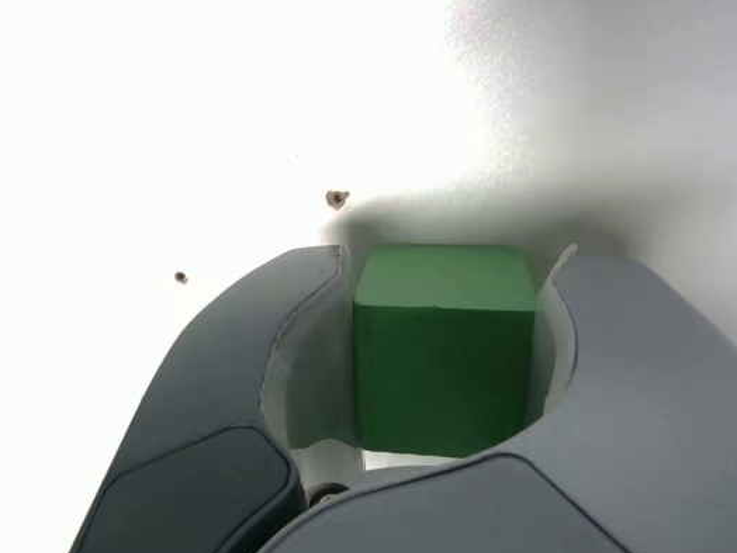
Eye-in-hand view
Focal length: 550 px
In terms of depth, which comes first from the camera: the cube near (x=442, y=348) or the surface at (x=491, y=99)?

cube near (x=442, y=348)

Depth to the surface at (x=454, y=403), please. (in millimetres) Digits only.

116

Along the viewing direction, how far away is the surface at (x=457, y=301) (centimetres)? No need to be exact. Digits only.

11

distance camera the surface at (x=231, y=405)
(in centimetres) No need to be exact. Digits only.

8

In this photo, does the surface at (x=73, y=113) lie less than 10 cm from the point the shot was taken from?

nope

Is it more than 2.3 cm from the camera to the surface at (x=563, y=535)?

yep

